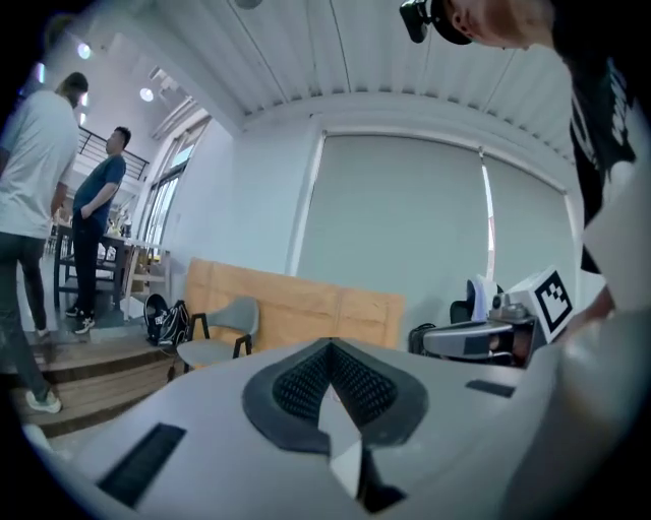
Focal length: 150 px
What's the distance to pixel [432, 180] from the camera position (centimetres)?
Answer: 116.5 cm.
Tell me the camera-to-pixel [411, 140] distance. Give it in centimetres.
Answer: 124.6 cm.
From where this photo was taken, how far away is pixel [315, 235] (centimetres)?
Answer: 133.6 cm.
